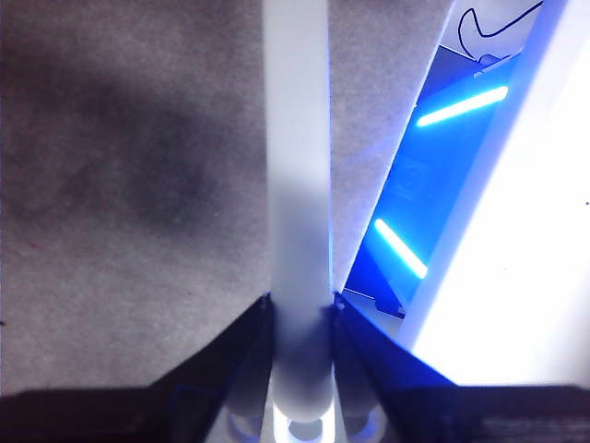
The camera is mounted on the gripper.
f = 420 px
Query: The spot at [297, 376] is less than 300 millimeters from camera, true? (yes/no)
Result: Yes
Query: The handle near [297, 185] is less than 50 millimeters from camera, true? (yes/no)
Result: No
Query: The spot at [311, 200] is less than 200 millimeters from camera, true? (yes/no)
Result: Yes
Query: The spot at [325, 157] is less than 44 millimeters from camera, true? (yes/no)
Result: No
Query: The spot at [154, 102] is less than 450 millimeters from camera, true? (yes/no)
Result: Yes
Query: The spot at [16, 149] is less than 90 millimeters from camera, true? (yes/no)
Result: No
